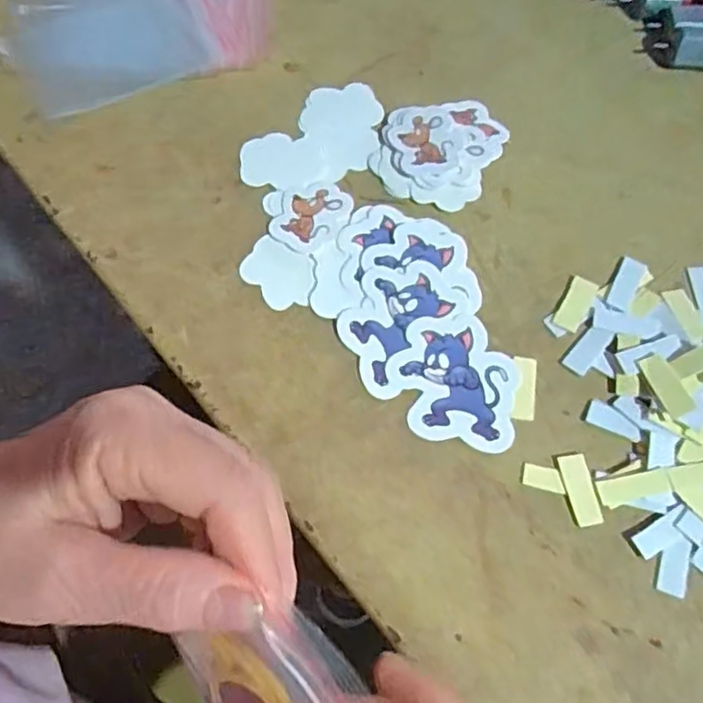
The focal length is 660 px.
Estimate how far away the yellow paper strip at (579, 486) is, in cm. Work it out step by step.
Edge pixels: (569, 454), (592, 526)
Actual size ≈ 3.0 cm
Size in the image = sqrt((592 - 569)^2 + (526 - 454)^2) = 76 px
Distance = focal length * actual size / size in the image = 660 * 3.0 / 76 = 26.1 cm
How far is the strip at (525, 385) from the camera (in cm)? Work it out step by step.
Edge pixels: (525, 357), (523, 421)
Actual size ≈ 2.7 cm
Size in the image = sqrt((525 - 523)^2 + (421 - 357)^2) = 64 px
Distance = focal length * actual size / size in the image = 660 * 2.7 / 64 = 27.8 cm
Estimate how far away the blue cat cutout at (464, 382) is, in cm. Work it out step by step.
Edge pixels: (475, 319), (475, 449)
Actual size ≈ 5.6 cm
Size in the image = 449 - 319 = 130 px
Distance = focal length * actual size / size in the image = 660 * 5.6 / 130 = 28.4 cm
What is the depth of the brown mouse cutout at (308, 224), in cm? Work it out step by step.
Edge pixels: (263, 207), (353, 207)
Actual size ≈ 4.3 cm
Size in the image = 353 - 263 = 90 px
Distance = focal length * actual size / size in the image = 660 * 4.3 / 90 = 31.5 cm
